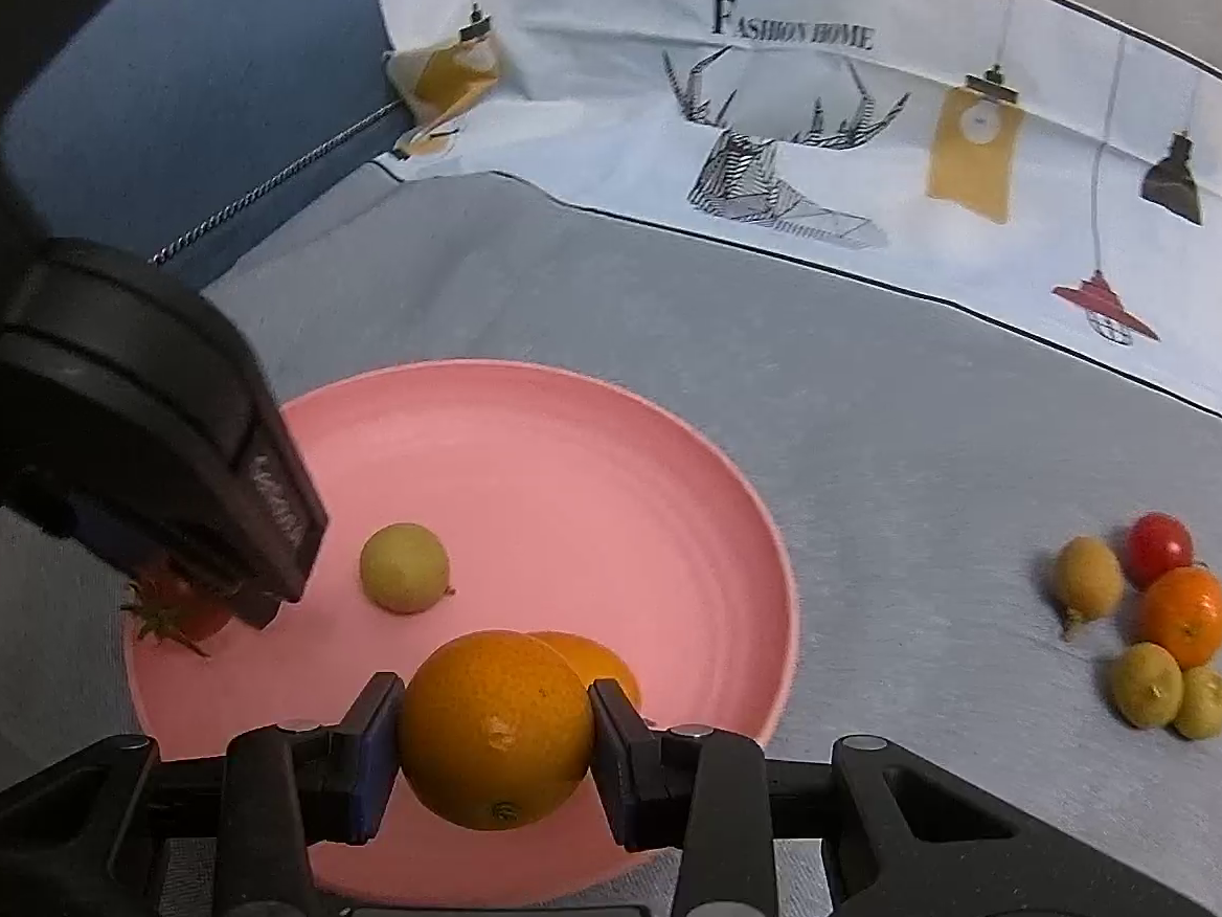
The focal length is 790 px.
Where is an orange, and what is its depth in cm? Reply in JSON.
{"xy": [494, 732], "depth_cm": 11.4}
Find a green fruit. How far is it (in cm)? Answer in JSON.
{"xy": [403, 567], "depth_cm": 22.5}
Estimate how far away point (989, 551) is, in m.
0.250
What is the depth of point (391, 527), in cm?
23.4
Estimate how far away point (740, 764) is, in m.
0.088
